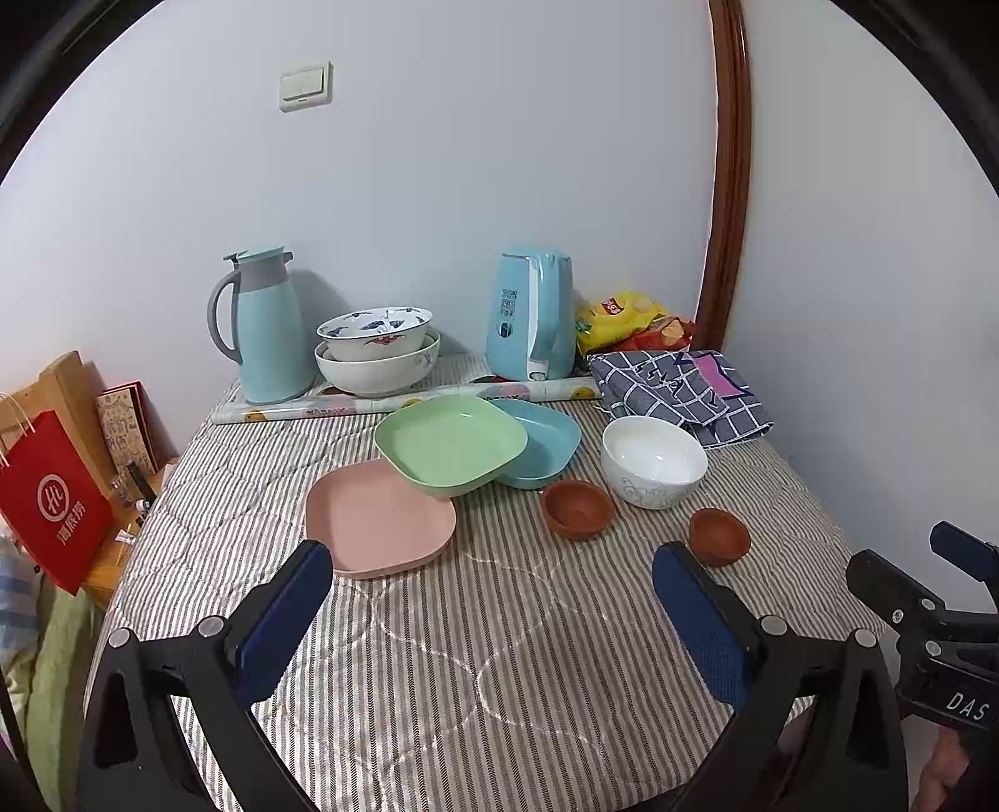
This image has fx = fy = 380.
### In a left-right flipped copy of this picture, which side would the blue kettle located at x=534, y=316 be on relative to the teal jug located at x=266, y=325, left or right?
Left

### To put a marker next to the teal jug located at x=266, y=325 on the side farthest from the blue kettle located at x=534, y=316, should it go on the left or right of the teal jug located at x=266, y=325 in the photo?
Left

